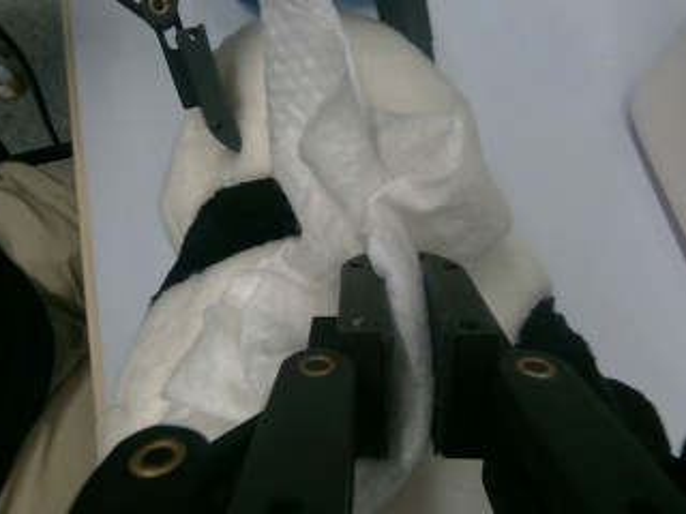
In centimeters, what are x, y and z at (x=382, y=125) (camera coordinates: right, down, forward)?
(1.1, -3.7, 13.2)

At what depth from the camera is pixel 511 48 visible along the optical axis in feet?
0.982

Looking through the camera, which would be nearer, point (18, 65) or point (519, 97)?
point (519, 97)

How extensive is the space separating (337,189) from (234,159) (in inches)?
2.29

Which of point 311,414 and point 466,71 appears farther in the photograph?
point 466,71

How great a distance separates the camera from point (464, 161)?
119 mm

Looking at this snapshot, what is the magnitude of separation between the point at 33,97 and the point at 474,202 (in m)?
1.349

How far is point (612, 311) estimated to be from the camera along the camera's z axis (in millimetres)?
238

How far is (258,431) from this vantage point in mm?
58

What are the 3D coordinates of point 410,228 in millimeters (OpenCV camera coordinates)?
(17, -7, 115)

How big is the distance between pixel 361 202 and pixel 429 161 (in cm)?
2.2

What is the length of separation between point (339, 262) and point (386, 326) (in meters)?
0.042

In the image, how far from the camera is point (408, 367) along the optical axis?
0.088 meters

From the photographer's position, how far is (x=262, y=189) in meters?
0.154

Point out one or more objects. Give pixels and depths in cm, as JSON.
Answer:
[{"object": "white wet wipe", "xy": [369, 174], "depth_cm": 12.2}, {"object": "panda", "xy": [221, 225], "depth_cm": 15.2}]

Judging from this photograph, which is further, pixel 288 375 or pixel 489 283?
pixel 489 283

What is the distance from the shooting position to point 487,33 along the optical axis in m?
0.304

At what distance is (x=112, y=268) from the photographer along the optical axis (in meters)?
0.251
